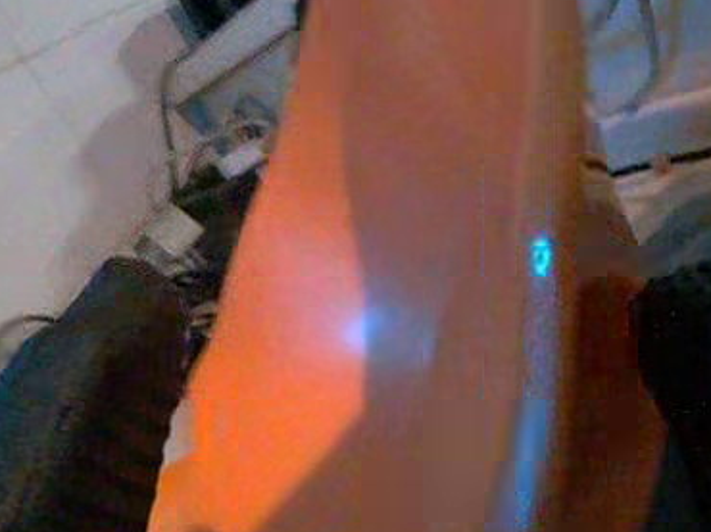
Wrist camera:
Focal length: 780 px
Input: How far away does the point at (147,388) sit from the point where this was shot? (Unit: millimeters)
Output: About 84 millimeters from the camera.
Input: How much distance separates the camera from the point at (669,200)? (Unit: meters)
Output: It's about 0.437 meters away.
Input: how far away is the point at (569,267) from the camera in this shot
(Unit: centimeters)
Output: The point at (569,267) sits about 9.0 centimeters away.
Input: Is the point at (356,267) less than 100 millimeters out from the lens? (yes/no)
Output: no
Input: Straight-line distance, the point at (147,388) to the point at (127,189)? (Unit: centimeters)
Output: The distance is about 85.4 centimeters.
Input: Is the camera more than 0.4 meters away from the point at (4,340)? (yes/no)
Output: yes
